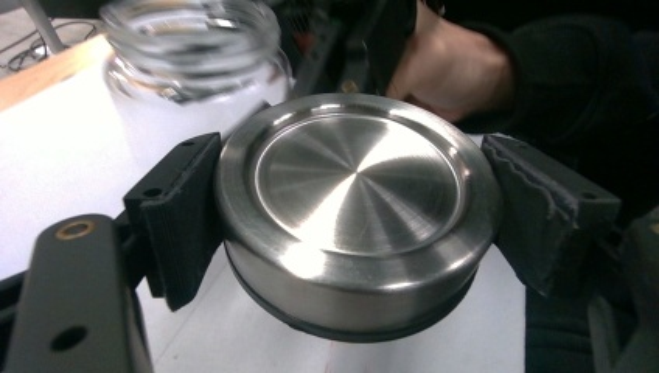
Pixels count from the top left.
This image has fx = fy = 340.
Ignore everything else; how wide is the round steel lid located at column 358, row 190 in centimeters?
6.8
